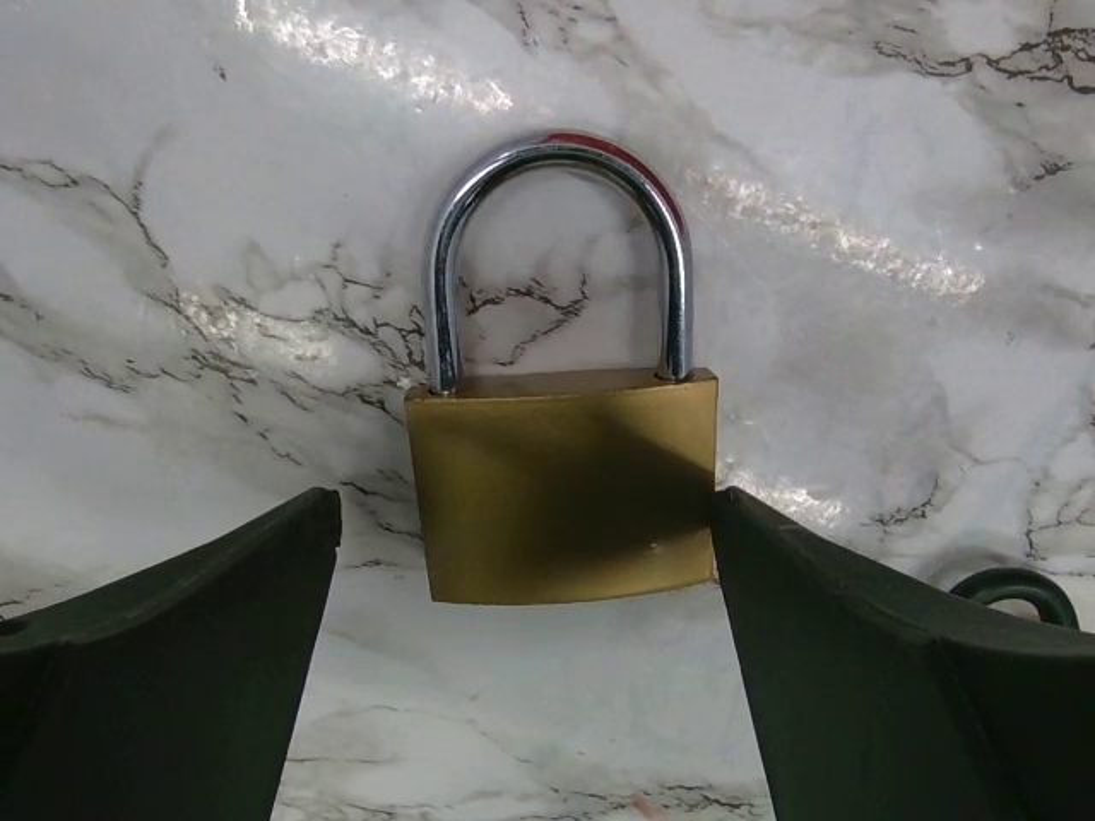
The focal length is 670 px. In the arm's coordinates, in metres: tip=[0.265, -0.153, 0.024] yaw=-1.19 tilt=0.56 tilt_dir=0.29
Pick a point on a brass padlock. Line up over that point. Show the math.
Brass padlock: pixel (565, 483)
Going straight down, the gripper lands at: (523, 503)
Gap right in the image: about 0.010 m
Gap up in the image: about 0.006 m
Image right, in the arm's axes = (cos(yaw), sin(yaw)) = (cos(-1.19), sin(-1.19)) = (0.372, -0.928)
Image up, in the arm's axes = (-sin(yaw), cos(yaw)) = (0.928, 0.372)
Move = gap right * image right + gap up * image up = 0.010 * (0.372, -0.928) + 0.006 * (0.928, 0.372) = (0.009, -0.007) m
New position = tip + move = (0.265, -0.153) + (0.009, -0.007) = (0.274, -0.160) m
Distance to move = sqrt(0.009^2 + (-0.007)^2) = 0.011 m
Lined up to begin with (within 0.02 m)? 0.011 < 0.02, so yes
